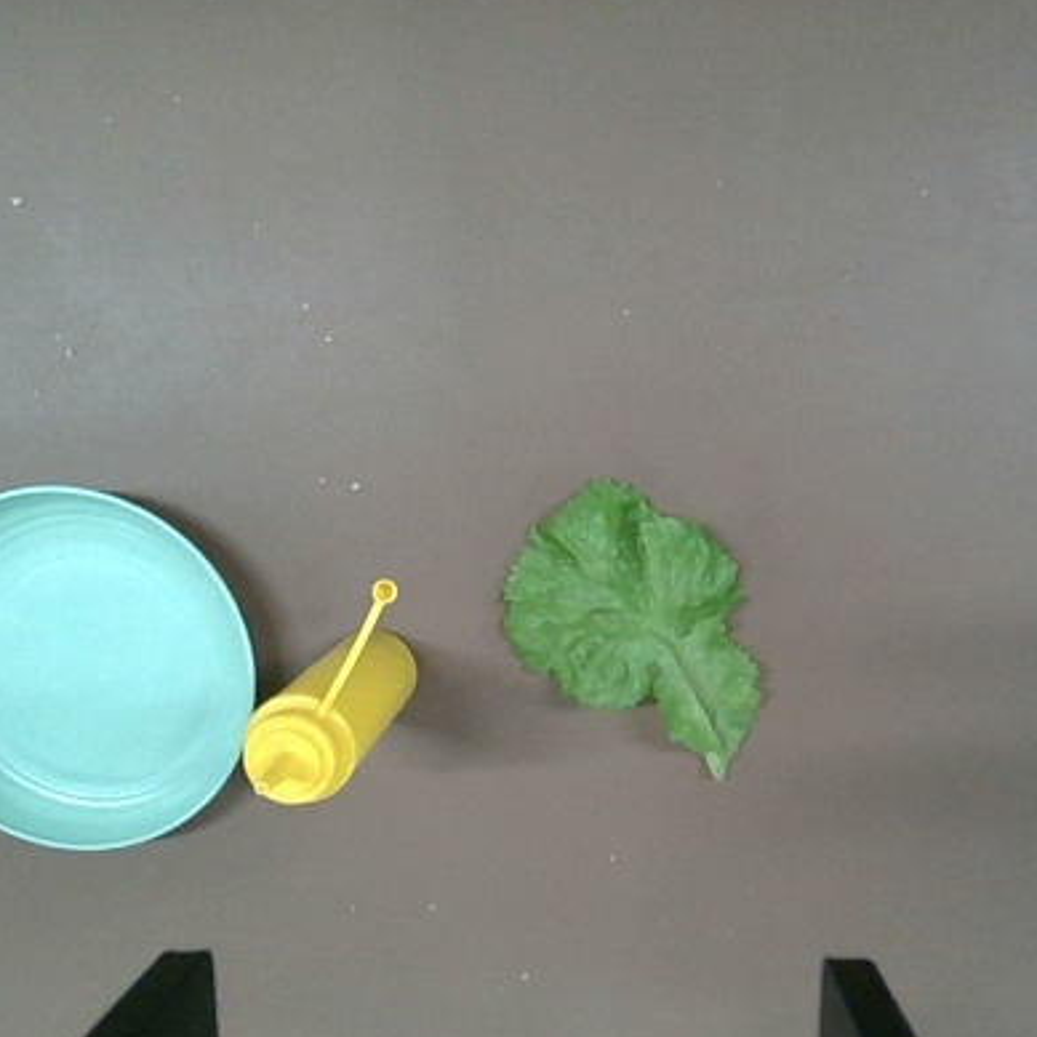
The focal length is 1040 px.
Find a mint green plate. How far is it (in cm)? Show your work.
Pixel: (70, 681)
Endpoints: (69, 489), (69, 849)
Apparent span = 849 - 489 = 360 px
Actual span ≈ 19.7 cm
Depth = focal length * actual span / apparent span = 1040 * 19.7 / 360 = 56.9 cm
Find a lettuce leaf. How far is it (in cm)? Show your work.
Pixel: (622, 590)
Endpoints: (526, 550), (759, 680)
Apparent span = sqrt((759 - 526)^2 + (680 - 550)^2) = 267 px
Actual span ≈ 14.2 cm
Depth = focal length * actual span / apparent span = 1040 * 14.2 / 267 = 55.3 cm
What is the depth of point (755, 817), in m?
0.575
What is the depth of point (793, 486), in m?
0.542
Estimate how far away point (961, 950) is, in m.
0.586
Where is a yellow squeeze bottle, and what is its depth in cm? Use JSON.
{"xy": [313, 734], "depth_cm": 41.2}
